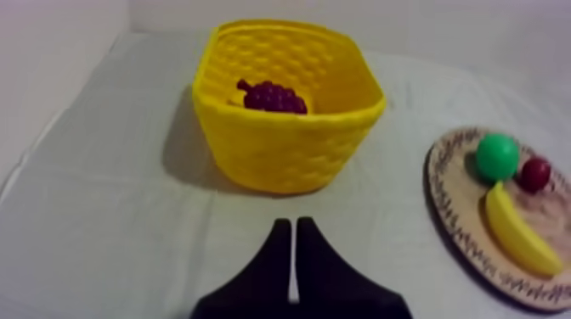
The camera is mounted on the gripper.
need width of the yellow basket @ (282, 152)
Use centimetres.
17.5 cm
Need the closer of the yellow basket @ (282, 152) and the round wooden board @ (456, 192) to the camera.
The yellow basket
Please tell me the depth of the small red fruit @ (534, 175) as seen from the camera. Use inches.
15.2 in
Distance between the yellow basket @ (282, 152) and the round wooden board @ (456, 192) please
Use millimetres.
243 mm
